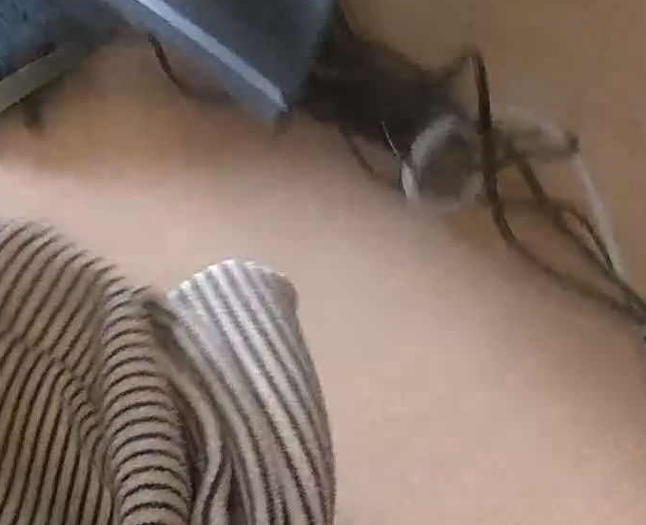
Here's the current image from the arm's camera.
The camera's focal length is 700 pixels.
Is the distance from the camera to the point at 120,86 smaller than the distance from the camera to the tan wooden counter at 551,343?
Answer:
no
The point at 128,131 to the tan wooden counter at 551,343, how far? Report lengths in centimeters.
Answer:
They're about 29.1 cm apart.
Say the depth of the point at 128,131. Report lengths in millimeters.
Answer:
Estimated at 438 mm.
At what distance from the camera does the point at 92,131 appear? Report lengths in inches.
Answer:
16.9 in, roughly.
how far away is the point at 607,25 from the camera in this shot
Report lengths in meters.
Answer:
It's 0.380 m away.
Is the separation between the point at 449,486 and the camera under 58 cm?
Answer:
yes
